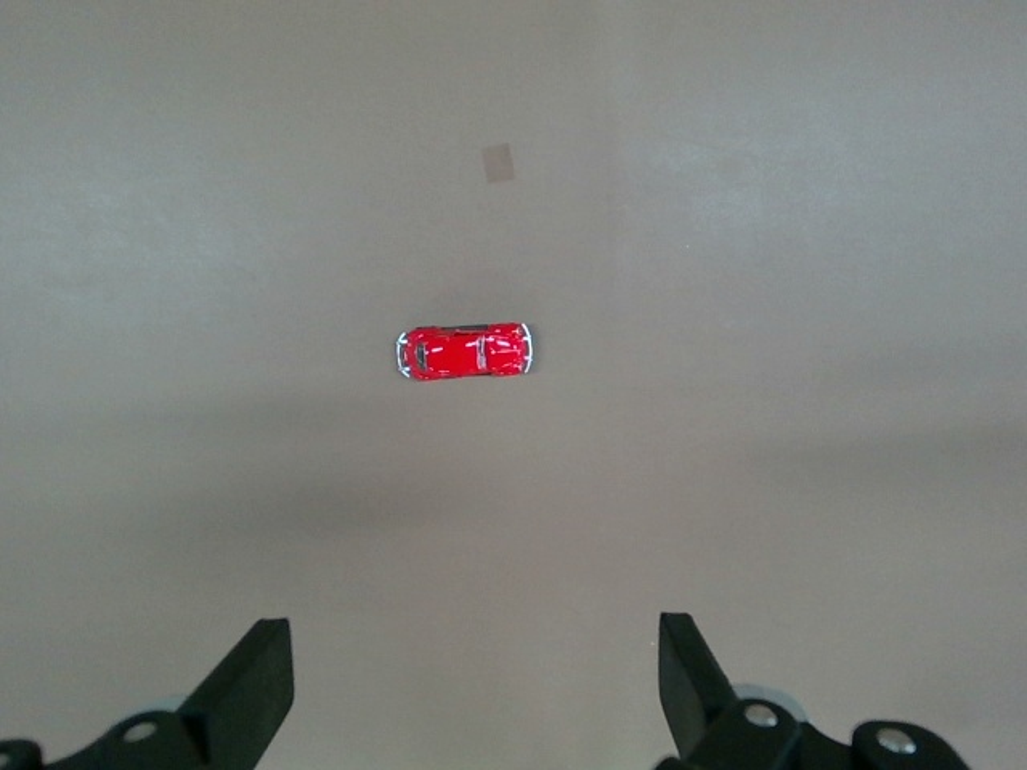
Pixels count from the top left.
What size is the red beetle toy along its longest edge?
[a] 5 centimeters [b] 2 centimeters [c] 12 centimeters
Answer: [c]
how wide is the red beetle toy, more than 7 centimeters?
[a] No [b] Yes
Answer: [a]
Work out how far the red beetle toy is from the camera's viewpoint.
[a] 53 centimeters [b] 82 centimeters
Answer: [a]
